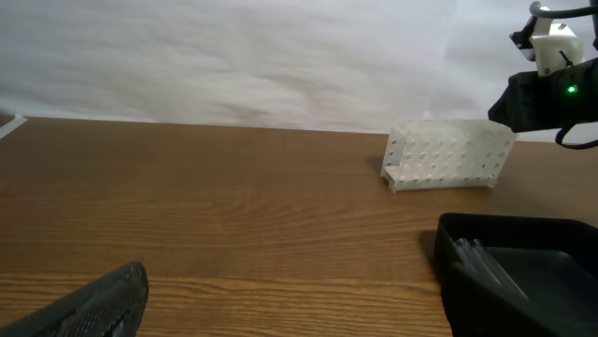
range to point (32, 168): 46.0 cm
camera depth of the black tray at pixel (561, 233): 34.7 cm
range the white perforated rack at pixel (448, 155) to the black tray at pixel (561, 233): 15.7 cm
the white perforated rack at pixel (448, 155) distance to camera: 44.3 cm
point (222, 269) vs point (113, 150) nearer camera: Point (222, 269)
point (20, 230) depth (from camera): 34.9 cm
